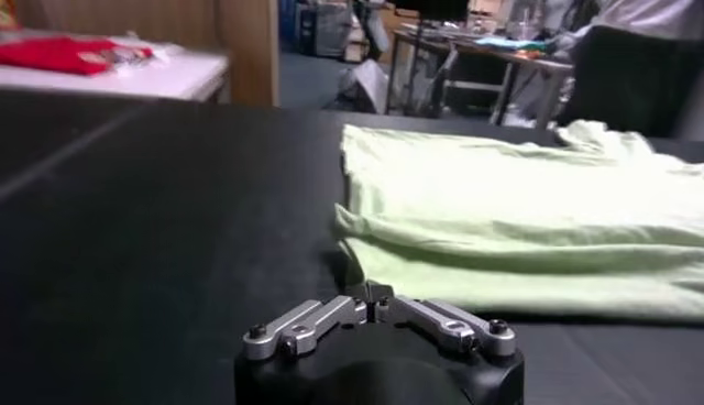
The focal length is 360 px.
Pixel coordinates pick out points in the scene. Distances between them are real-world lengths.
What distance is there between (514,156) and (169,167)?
42.3 centimetres

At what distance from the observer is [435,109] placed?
88.83 inches

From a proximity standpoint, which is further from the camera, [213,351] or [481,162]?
[481,162]

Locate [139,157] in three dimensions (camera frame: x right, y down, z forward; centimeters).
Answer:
(-22.1, -4.8, 37.1)

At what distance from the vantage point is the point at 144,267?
0.769 ft

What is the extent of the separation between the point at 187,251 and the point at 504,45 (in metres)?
1.972

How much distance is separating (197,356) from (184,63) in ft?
2.708

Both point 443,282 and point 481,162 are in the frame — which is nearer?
point 443,282

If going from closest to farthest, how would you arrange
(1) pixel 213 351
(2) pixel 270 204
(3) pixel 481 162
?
(1) pixel 213 351, (2) pixel 270 204, (3) pixel 481 162

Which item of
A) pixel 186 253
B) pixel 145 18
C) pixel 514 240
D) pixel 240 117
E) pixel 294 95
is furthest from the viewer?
pixel 294 95

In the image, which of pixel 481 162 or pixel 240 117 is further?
pixel 240 117

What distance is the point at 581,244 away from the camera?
0.943 feet

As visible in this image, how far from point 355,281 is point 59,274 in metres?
0.184

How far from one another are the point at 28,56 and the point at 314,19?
631.0cm

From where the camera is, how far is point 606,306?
9.46 inches

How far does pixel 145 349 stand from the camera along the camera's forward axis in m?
0.184

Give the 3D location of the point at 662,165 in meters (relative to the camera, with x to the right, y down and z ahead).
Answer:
(0.443, -0.055, 0.512)

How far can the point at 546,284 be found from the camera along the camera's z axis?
9.98 inches

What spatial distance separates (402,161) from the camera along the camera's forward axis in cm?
43.3

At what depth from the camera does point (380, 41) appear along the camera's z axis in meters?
3.678

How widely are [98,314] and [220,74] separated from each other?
81.5 centimetres

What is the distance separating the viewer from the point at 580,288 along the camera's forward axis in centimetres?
25.3

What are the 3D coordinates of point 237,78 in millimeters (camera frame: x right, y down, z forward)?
(-362, -391, 1126)
